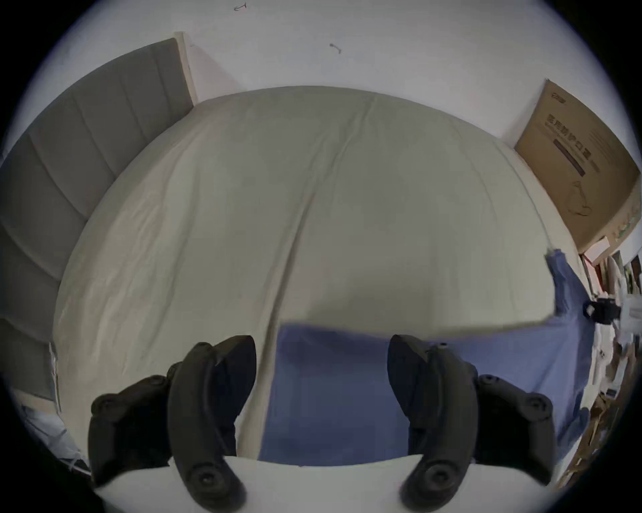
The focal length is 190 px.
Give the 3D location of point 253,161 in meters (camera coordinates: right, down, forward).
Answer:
(-0.102, -0.145, 0.252)

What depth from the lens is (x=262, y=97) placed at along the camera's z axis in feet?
1.44

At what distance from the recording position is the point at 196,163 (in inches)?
10.10

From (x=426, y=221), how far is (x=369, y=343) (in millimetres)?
160

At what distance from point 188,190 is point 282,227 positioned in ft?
0.55

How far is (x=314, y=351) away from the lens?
141 mm

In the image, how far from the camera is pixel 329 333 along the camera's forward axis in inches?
5.83

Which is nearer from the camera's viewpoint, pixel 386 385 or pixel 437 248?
pixel 386 385

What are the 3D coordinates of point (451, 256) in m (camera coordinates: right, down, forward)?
(0.151, -0.001, 0.188)

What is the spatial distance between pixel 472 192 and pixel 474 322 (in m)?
0.23

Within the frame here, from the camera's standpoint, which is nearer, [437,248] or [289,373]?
[289,373]

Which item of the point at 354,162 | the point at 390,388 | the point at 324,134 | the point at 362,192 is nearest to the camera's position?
the point at 390,388

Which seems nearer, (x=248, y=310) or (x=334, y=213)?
(x=248, y=310)

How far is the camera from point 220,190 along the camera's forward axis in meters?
0.22

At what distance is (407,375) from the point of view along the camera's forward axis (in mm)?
76

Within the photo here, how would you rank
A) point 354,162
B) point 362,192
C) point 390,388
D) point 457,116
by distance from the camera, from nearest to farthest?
point 390,388 < point 362,192 < point 354,162 < point 457,116

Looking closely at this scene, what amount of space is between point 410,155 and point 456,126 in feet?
1.48

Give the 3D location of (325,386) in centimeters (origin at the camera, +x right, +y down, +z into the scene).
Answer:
(0.4, 10.1, 12.8)

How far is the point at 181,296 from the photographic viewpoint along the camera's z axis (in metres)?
0.15

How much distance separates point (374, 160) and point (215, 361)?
0.31 metres

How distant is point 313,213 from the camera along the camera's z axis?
0.21 meters

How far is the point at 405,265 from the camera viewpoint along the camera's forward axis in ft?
0.59

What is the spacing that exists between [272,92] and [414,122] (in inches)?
18.12
